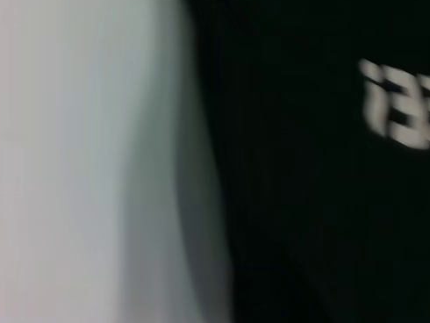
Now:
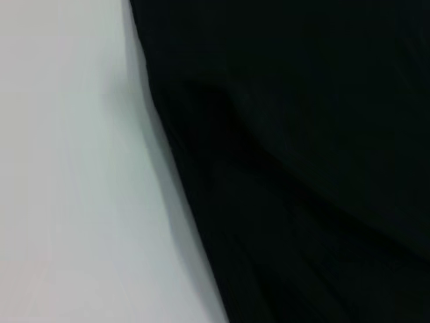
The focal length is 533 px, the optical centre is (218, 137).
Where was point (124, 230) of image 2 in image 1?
out of view
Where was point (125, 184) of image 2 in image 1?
out of view
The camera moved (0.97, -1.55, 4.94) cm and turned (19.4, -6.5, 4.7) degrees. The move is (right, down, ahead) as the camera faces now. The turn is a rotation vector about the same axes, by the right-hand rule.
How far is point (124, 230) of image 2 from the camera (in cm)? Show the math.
In image 1: out of view, so can't triangulate
Depth ≈ 20.0 cm
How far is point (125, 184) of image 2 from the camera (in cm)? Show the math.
In image 1: out of view, so can't triangulate
Depth ≈ 21.2 cm
